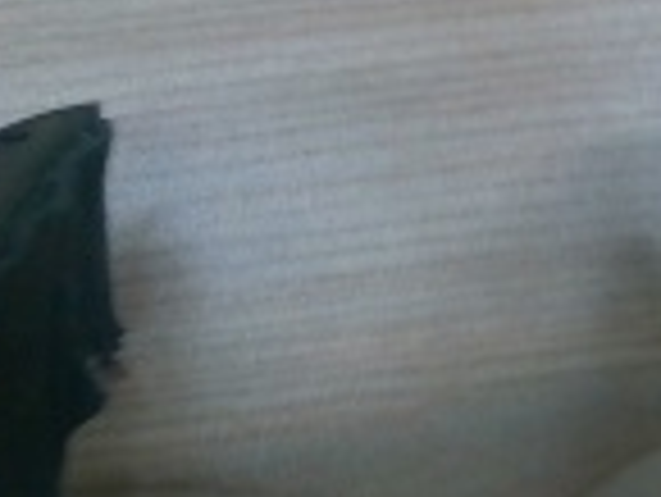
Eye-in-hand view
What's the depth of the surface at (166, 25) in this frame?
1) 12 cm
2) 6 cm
1) 12 cm
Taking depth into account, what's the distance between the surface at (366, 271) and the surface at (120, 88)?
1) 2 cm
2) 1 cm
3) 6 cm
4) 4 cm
4) 4 cm
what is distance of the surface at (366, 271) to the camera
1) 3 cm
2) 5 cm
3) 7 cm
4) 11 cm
4) 11 cm
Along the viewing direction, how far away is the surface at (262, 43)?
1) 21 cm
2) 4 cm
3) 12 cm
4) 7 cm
3) 12 cm
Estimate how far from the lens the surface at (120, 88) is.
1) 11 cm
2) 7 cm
1) 11 cm
